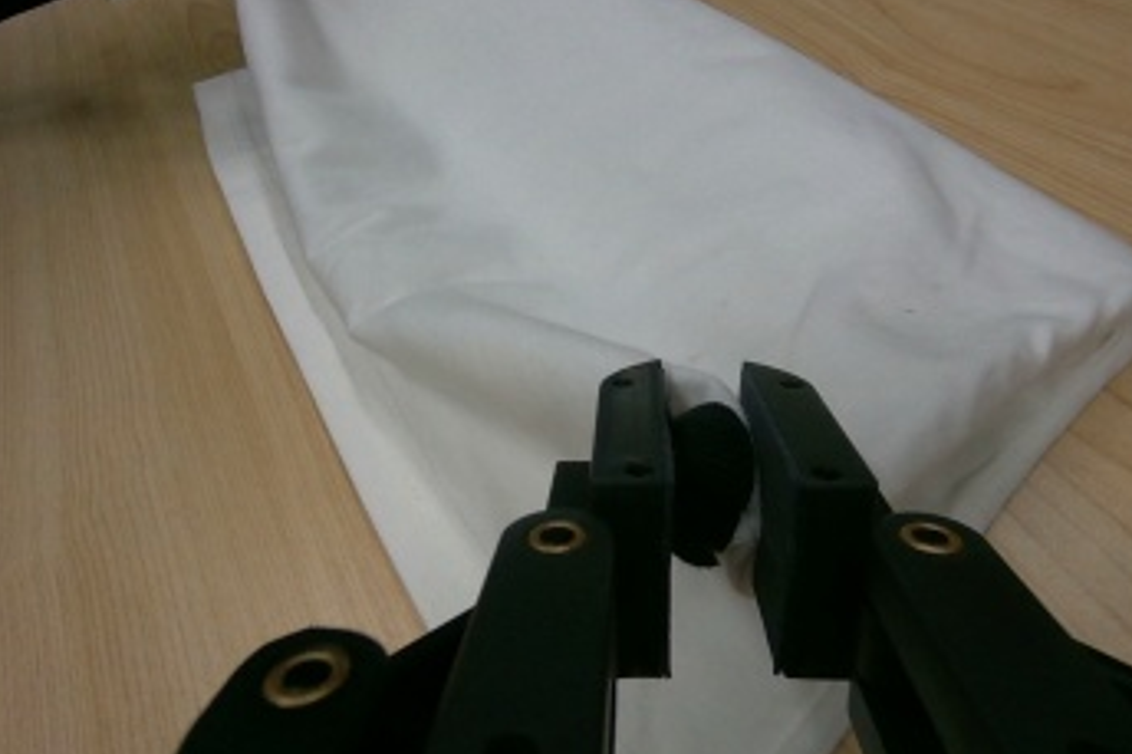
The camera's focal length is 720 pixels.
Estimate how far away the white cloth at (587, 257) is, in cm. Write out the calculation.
Actual size ≈ 22.5 cm
Endpoints: (276, 312), (1019, 182)
Apparent size = √((1019 - 276)² + (312 - 182)²) = 754 px
Distance = focal length × actual size / apparent size = 720 × 22.5 / 754 = 21.5 cm
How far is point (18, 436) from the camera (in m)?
0.213
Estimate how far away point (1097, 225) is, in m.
0.182
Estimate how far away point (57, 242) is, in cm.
27.6
